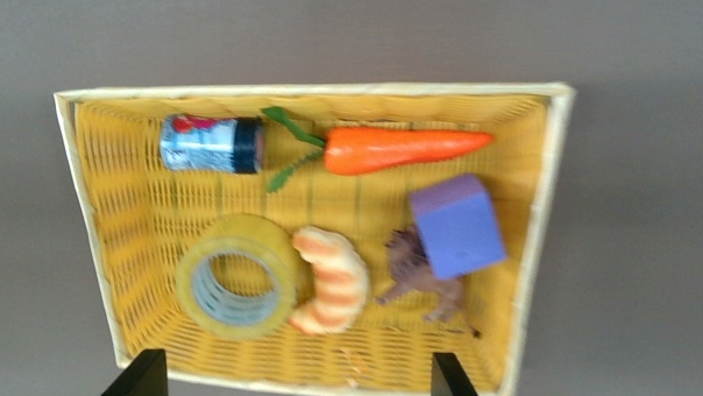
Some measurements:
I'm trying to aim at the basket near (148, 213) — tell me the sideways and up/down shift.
17.2 centimeters left, then 1.1 centimeters up.
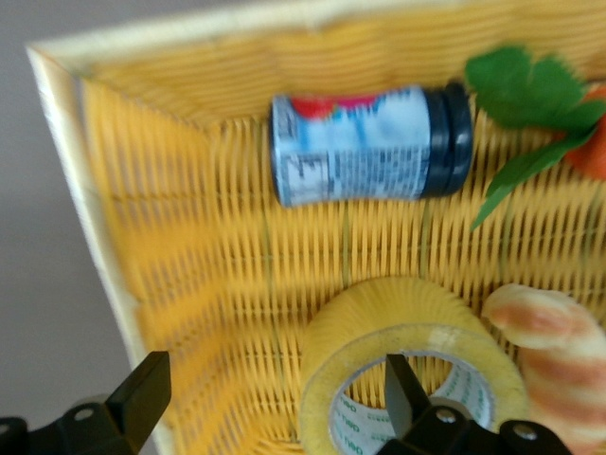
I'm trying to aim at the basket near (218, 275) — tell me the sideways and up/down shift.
3.9 centimeters left, then 2.7 centimeters up.
